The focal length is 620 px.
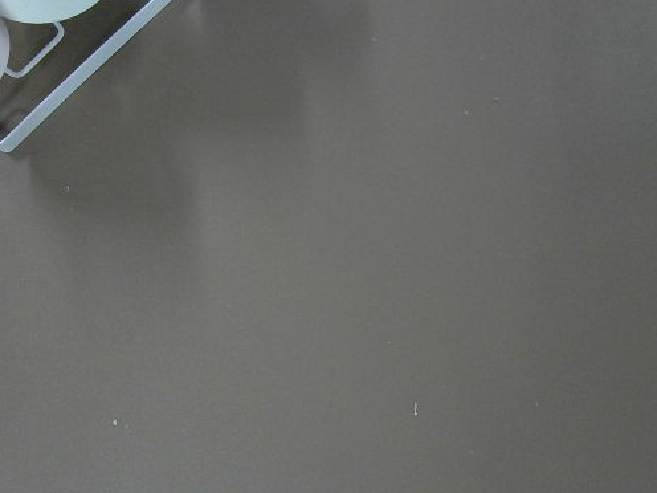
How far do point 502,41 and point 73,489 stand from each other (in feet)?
1.288

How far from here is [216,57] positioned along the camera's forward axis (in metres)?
0.411

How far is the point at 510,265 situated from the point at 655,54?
6.77 inches

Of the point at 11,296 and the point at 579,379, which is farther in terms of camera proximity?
the point at 11,296

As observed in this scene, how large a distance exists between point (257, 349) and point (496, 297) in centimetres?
15.3

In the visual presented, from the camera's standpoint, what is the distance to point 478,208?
0.391 m

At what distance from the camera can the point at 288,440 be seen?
0.383 meters

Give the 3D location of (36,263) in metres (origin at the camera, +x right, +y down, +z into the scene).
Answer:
(-0.185, 0.010, 0.404)

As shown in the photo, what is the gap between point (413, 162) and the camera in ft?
1.300

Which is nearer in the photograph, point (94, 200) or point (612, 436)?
point (612, 436)

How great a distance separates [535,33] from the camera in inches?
15.76

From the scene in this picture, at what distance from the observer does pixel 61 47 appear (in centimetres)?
41.5

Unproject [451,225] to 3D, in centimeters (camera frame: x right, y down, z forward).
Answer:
(7.9, -1.3, 39.1)

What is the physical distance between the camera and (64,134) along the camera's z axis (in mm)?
411

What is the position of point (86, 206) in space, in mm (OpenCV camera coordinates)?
(-155, -26, 406)

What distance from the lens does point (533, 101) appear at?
1.299 feet

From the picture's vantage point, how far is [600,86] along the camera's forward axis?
394 mm

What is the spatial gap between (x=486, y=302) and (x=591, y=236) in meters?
0.080

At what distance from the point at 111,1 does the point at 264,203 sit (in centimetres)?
17.0

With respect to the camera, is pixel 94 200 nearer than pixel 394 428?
No

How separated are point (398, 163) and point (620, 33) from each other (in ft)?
0.568
